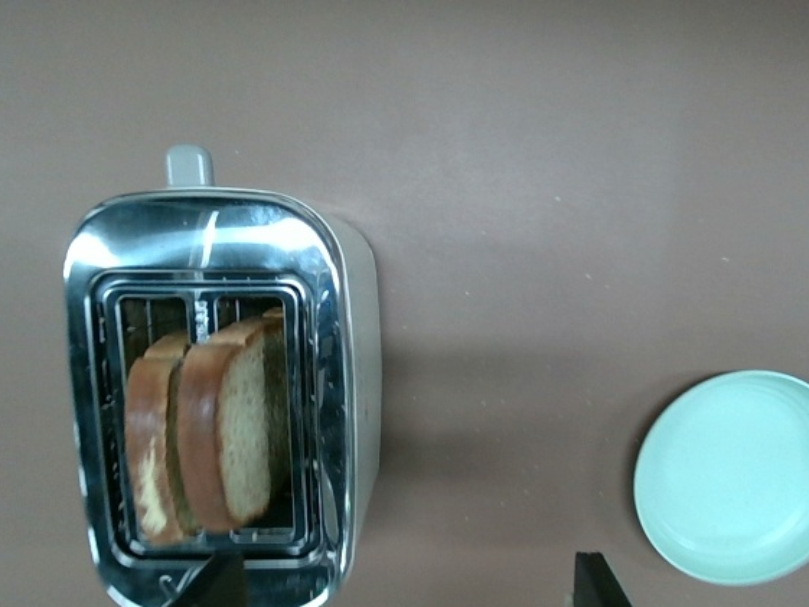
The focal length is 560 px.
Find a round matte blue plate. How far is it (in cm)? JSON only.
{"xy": [746, 472], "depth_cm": 51.0}
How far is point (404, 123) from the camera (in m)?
0.46
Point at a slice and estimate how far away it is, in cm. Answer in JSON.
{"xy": [165, 518], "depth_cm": 28.0}
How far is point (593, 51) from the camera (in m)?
0.45
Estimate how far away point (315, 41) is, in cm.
44.8
